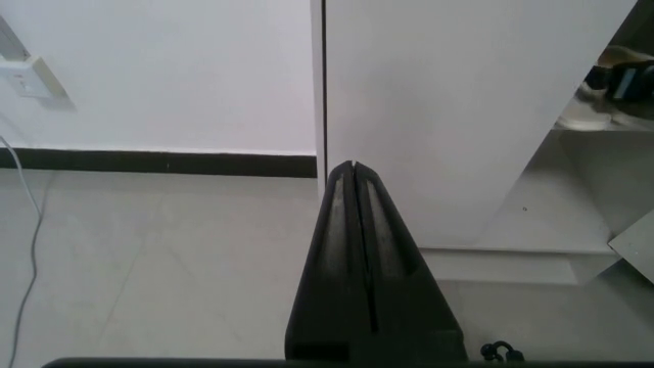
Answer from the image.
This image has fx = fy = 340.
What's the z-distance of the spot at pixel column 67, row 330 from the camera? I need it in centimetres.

51.3 centimetres

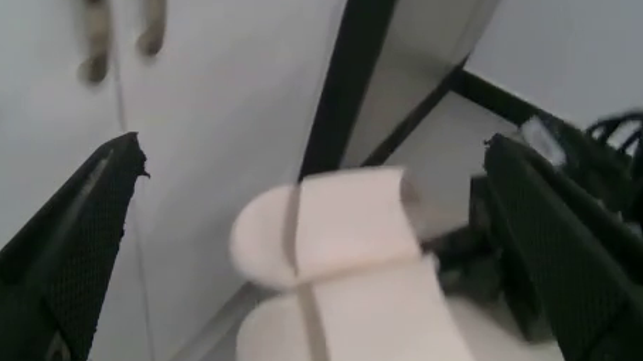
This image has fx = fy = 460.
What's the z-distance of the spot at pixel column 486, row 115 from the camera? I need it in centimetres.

151.7 centimetres

